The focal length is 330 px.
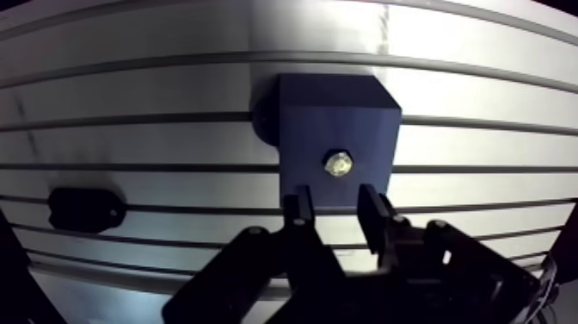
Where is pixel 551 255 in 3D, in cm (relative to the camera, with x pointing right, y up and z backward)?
(42.8, -14.0, -36.7)

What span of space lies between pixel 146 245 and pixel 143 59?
21.2 centimetres

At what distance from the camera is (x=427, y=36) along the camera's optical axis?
0.225 metres

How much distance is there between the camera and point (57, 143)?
28.3cm

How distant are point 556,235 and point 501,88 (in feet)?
0.939

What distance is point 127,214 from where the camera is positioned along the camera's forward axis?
0.328 metres

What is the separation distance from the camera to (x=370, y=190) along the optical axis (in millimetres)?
165

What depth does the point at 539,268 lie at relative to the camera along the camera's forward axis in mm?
373

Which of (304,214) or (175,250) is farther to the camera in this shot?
(175,250)

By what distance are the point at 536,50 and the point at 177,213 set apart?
1.269 feet

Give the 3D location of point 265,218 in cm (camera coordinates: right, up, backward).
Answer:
(-1.1, -5.2, -32.3)

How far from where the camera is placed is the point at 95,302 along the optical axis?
410 millimetres

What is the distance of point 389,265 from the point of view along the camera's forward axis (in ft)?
0.382

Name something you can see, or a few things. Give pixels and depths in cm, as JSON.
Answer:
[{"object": "blue block", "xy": [331, 108], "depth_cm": 18.9}]

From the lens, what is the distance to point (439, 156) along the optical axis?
0.282 metres

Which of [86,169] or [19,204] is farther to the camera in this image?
[19,204]

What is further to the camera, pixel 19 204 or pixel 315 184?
pixel 19 204

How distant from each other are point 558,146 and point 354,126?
27.9cm
